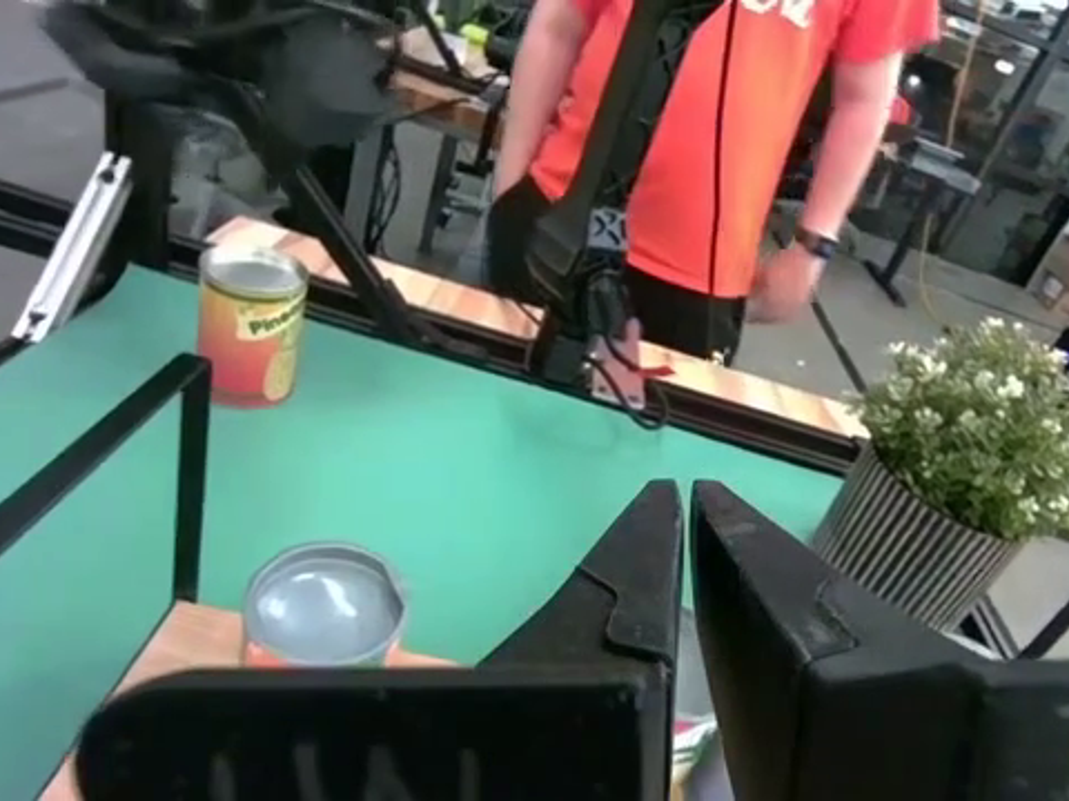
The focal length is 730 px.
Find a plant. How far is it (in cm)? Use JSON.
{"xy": [987, 437], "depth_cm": 46.7}
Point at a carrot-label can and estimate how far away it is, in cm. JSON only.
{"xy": [250, 277], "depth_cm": 48.5}
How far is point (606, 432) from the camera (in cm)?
64.4
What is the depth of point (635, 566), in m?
0.077
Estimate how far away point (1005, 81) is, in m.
4.366
